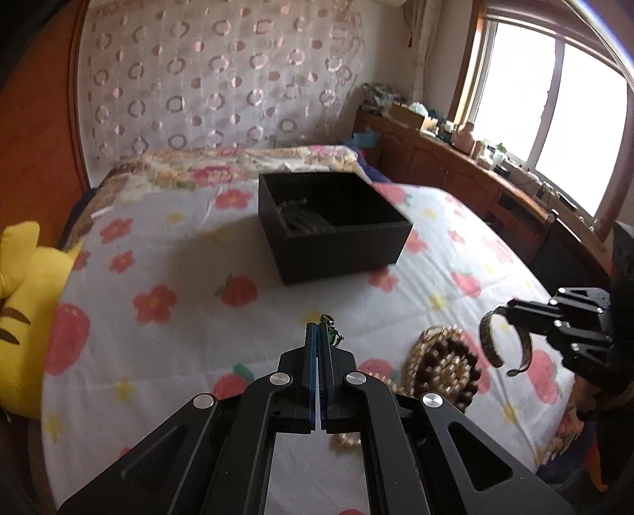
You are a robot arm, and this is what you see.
**Question:** What depth would a depth sensor at the camera report for the surface at <131, 346>?
**Answer:** 14.5 cm.

**Question:** What depth would a depth sensor at the camera report for the surface at <164, 159>?
**Answer:** 96.6 cm.

**Question:** What depth would a depth sensor at the camera report for the surface at <339, 296>?
**Answer:** 22.0 cm.

**Question:** What depth would a depth sensor at the camera report for the surface at <395, 407>?
**Answer:** 6.2 cm.

